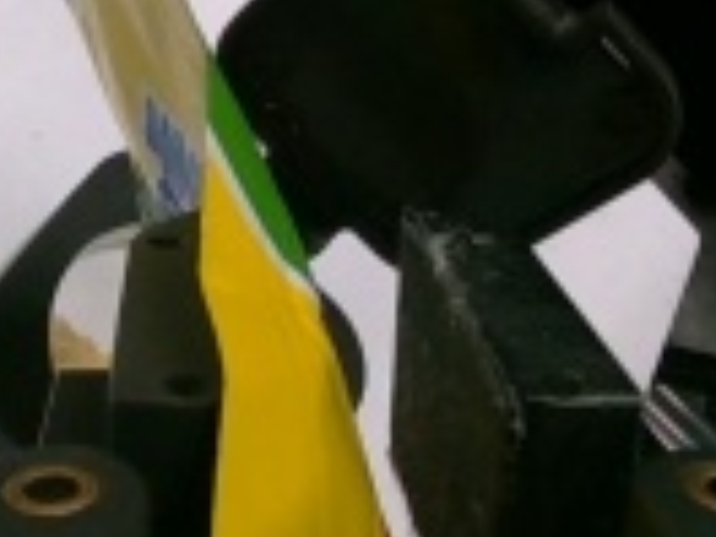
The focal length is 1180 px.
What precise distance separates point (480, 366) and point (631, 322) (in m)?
0.37

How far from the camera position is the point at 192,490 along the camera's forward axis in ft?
0.28

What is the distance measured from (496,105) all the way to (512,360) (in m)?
0.14

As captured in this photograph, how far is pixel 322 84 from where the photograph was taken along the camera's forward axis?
9.13 inches

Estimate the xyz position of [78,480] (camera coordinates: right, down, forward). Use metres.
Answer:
(-0.018, 0.014, 0.074)

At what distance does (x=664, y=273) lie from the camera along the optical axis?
47.0cm

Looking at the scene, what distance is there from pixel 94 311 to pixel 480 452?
15.3 centimetres

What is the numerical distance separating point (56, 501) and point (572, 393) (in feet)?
0.11

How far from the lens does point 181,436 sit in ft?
0.28

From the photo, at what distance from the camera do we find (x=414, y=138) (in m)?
0.23

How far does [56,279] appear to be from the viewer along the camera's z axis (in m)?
0.21

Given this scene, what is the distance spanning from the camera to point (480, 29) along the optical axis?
0.702 ft

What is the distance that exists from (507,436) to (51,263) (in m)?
0.15

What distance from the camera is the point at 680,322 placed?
1.53m

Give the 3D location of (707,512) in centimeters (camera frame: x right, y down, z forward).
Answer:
(2.1, 1.5, 7.6)

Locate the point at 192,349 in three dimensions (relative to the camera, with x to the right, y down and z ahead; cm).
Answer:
(-1.3, 0.7, 9.3)

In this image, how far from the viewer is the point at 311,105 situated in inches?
9.28
